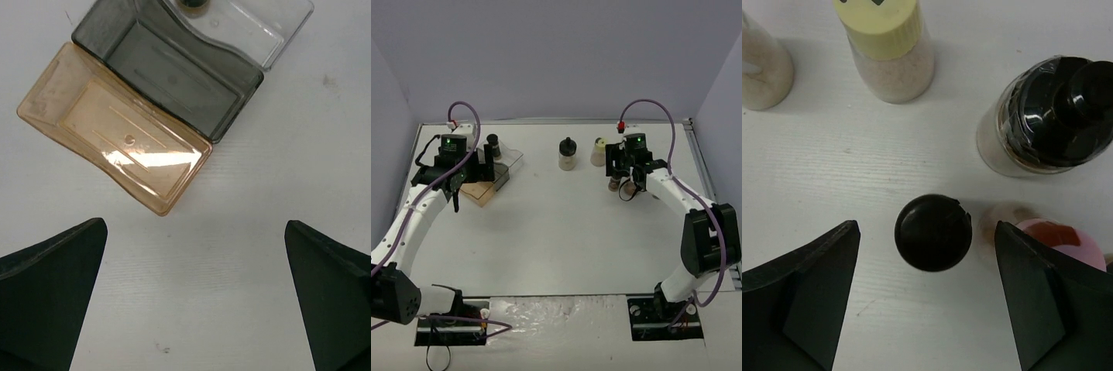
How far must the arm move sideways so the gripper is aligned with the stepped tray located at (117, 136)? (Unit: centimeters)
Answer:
left 9.2 cm
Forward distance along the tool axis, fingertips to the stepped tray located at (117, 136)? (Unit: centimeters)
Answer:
roughly 17.1 cm
